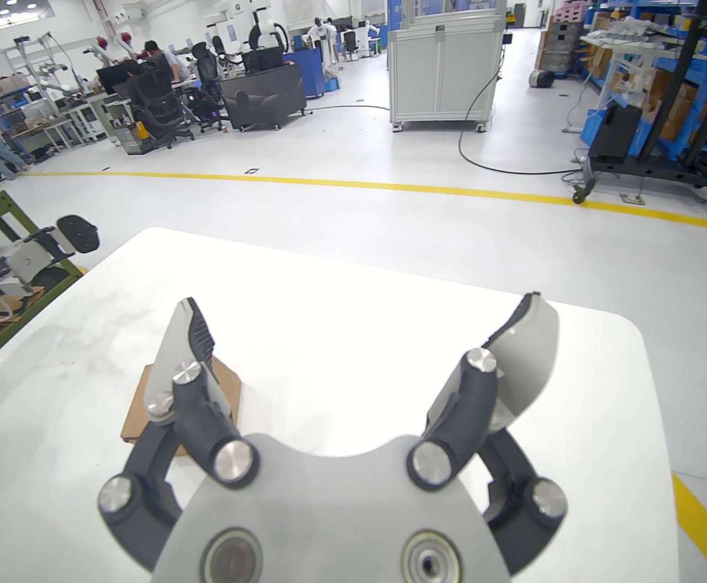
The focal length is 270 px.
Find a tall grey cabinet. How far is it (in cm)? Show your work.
Pixel: (441, 67)
Opposite edges: (387, 65), (498, 66)
Size in pixels = sqrt((498 - 387)^2 + (66 - 65)^2) = 111 px
Physical size ≈ 88.0 cm
Distance = focal length * physical size / size in pixels = 270 * 88.0 / 111 = 214.1 cm
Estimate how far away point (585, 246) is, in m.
1.240
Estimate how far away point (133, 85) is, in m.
2.848
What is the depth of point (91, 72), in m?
3.799
